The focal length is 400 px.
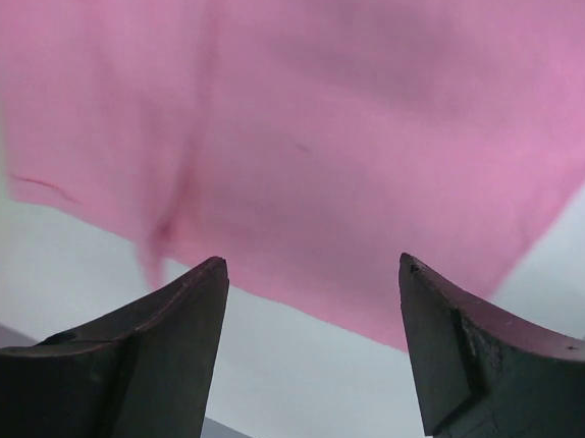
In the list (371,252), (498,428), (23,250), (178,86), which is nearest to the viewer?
(498,428)

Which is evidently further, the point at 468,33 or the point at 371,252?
the point at 371,252

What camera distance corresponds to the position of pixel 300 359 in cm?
30.9

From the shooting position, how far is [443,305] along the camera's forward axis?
0.095 meters

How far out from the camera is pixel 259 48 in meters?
0.196

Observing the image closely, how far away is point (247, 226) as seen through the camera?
0.838 feet

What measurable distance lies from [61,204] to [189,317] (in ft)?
0.768

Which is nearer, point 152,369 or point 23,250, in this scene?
point 152,369

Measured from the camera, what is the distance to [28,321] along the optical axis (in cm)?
38.5

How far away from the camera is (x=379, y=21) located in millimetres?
175

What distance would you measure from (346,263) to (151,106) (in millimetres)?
148

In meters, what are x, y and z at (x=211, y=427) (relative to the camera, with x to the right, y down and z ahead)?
(-0.081, 0.209, 0.401)

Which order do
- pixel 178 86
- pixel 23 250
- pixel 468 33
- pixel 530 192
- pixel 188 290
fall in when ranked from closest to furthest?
pixel 188 290
pixel 468 33
pixel 530 192
pixel 178 86
pixel 23 250

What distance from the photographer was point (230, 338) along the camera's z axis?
0.319 meters

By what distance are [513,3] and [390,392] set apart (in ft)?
0.869

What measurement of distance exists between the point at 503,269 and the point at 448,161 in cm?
7.5

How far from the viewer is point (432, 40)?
173 mm

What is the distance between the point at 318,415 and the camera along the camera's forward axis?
1.118 feet

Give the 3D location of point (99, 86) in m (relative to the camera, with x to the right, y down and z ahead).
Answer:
(-0.111, -0.077, 0.232)

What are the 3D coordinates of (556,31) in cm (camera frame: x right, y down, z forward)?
(11.0, -7.8, 15.8)

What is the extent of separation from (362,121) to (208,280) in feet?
0.394

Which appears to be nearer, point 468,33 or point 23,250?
point 468,33

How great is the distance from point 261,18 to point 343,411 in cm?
29.7
